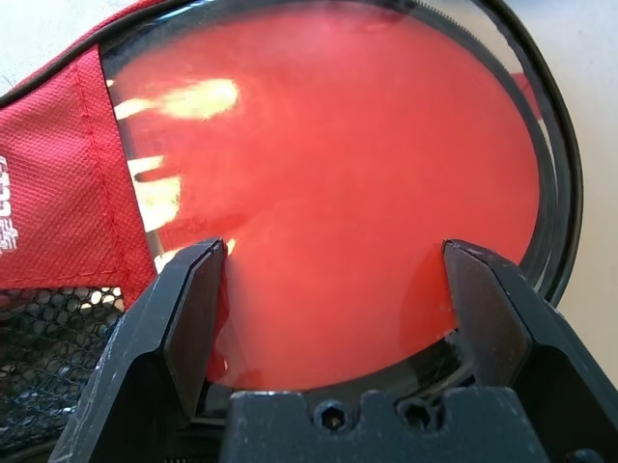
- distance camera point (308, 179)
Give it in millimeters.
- roughly 136 mm
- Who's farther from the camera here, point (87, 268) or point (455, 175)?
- point (455, 175)
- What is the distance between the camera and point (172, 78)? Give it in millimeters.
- roughly 144 mm
